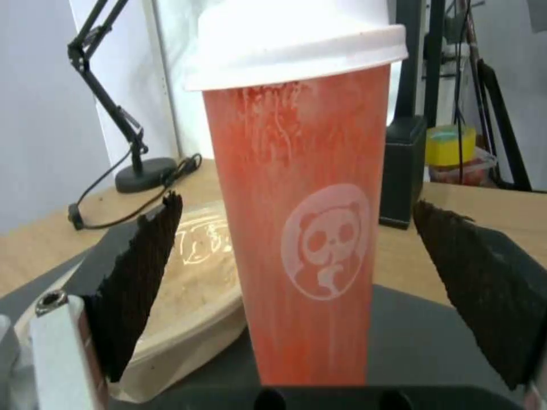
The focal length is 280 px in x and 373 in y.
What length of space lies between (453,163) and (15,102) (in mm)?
1222

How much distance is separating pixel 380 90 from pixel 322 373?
9.2 centimetres

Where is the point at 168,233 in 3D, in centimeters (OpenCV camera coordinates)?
(-4.2, 0.9, 11.0)

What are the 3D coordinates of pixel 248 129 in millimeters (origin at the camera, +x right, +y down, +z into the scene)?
(-9, -19, 92)

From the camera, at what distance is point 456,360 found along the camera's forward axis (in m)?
0.209

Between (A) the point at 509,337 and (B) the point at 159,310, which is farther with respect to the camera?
(B) the point at 159,310

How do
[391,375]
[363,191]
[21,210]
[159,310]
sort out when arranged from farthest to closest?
[21,210], [159,310], [391,375], [363,191]

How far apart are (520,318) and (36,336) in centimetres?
12.1

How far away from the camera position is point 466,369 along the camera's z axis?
20.2 cm

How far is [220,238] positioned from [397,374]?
0.183 metres

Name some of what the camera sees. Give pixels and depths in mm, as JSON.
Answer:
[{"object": "cup", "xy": [307, 227], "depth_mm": 99}]

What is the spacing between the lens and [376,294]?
0.278m

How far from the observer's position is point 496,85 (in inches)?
65.27

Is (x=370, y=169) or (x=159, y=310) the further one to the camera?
(x=159, y=310)

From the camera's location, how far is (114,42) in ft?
2.785

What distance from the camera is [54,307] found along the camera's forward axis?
67 mm

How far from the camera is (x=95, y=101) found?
100.7 centimetres

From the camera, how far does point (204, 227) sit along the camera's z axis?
0.938 feet
